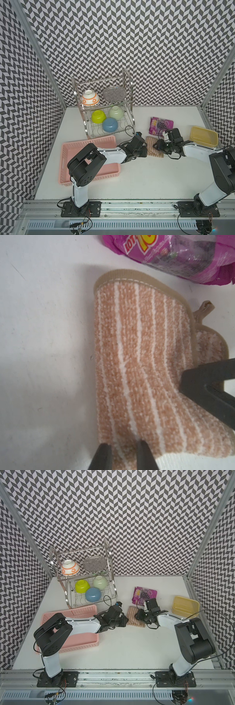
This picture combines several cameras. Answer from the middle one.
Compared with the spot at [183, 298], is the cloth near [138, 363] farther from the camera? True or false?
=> false
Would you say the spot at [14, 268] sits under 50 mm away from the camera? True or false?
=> false
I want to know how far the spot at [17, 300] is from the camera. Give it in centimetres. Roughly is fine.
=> That's 11 cm.
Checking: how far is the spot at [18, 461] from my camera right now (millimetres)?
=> Somewhere near 97 mm.
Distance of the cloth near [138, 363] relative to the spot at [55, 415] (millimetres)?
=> It's about 66 mm.
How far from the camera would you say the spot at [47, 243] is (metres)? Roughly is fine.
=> Roughly 0.13 m from the viewpoint.
